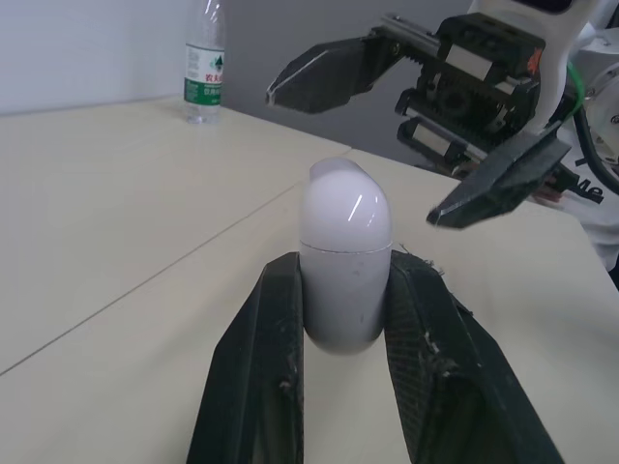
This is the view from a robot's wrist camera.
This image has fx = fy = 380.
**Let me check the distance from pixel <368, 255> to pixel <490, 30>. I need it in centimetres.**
Roughly 12.2 cm in a straight line.

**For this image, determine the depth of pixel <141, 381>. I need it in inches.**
About 8.1 in.

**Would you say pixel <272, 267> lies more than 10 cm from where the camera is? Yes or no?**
no

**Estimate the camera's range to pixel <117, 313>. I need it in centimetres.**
Pixel <117, 313> sits about 24.5 cm away.

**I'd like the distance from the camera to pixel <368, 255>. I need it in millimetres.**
Roughly 76 mm from the viewpoint.

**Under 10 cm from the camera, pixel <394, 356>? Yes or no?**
yes

